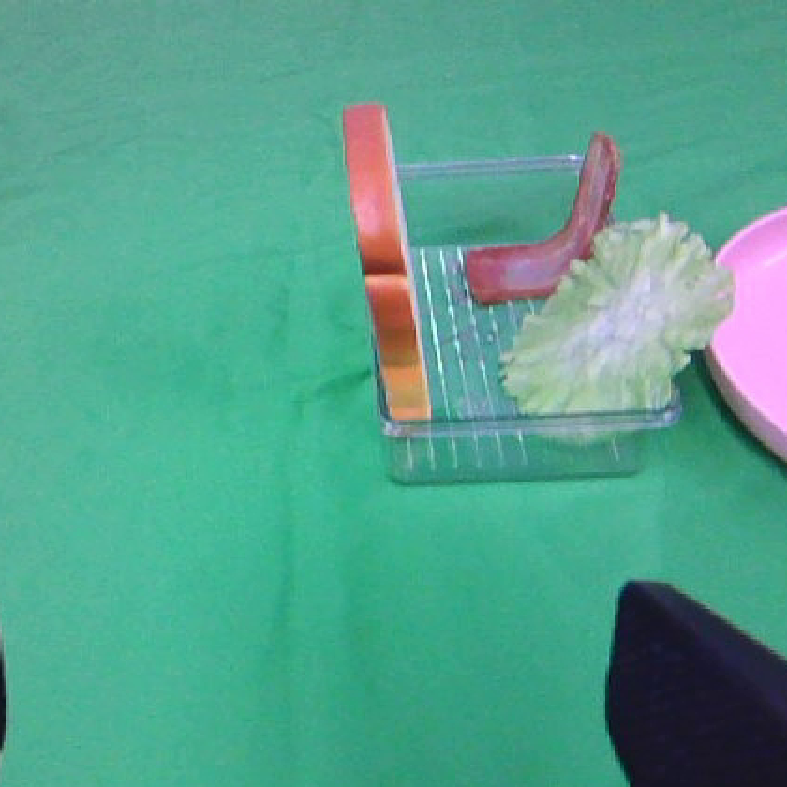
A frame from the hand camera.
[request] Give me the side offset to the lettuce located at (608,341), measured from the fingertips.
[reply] 0.153 m right, more or less.
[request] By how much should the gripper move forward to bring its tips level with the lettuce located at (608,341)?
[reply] About 0.328 m along the axis.
